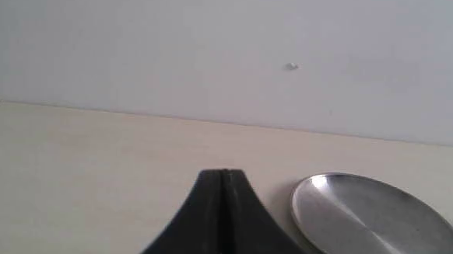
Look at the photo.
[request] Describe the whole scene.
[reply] A pale, light wood-like surface stretches back to a plain whitish wall. A round grey metal dish rests on the right side, partly cut off by the edge of the photo. A dark, tapered gripper reaches in from the bottom centre.
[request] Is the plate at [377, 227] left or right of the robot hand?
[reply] Right.
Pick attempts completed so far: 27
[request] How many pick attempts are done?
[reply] 27 pick attempts
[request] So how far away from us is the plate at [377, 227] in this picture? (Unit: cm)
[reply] 47.2cm.
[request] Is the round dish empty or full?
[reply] It looks empty
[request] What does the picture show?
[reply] A shiny, round grey metal dish sits on a pale tabletop, with a dark gripper in the foreground.
